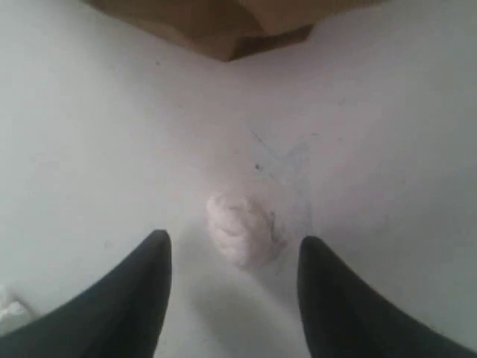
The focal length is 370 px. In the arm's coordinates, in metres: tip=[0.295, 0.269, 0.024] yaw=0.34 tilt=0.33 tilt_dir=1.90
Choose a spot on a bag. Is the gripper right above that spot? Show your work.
Bag: pixel (226, 30)
Where the gripper would land: (235, 249)
Offset right in the image ≈ -0.004 m
Offset up in the image ≈ 0.066 m
Image right, in the arm's axes = (cos(yaw), sin(yaw)) = (cos(0.34), sin(0.34)) = (0.943, 0.333)
Image up, in the arm's axes = (-sin(yaw), cos(yaw)) = (-0.333, 0.943)
Move = offset right · image right + offset up · image up = -0.004 · (0.943, 0.333) + 0.066 · (-0.333, 0.943) = (-0.026, 0.061) m
Target = tip + move = (0.295, 0.269) + (-0.026, 0.061) = (0.269, 0.330) m
Distance to move = √((-0.026)² + 0.061²) = 0.066 m
Lined up (within 0.02 m)? 0.066 ≥ 0.02, so no
